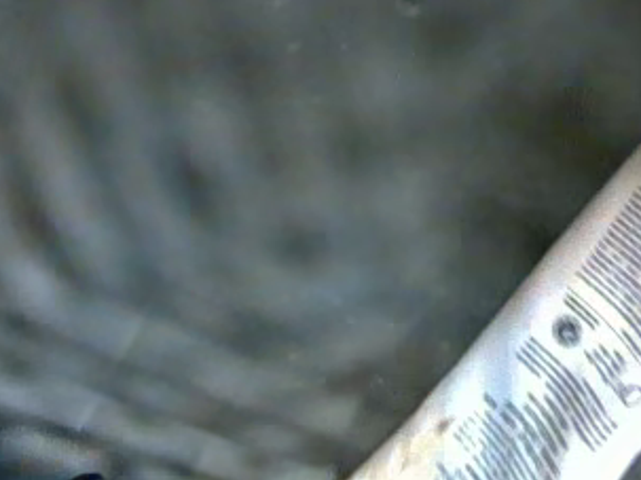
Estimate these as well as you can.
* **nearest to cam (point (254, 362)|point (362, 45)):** Point (362, 45)
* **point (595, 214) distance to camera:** 16.1 cm
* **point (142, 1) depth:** 16.6 cm
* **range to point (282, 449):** 22.0 cm
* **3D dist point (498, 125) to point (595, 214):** 3.4 cm
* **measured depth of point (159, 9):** 16.6 cm
